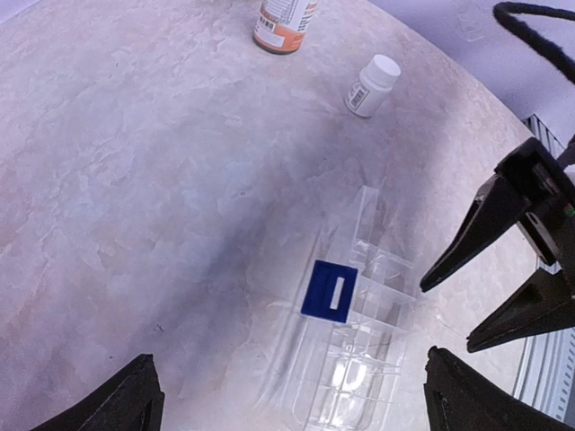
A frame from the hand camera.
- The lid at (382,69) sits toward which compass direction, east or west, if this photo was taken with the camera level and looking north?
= east
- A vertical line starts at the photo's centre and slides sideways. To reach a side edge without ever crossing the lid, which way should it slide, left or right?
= left
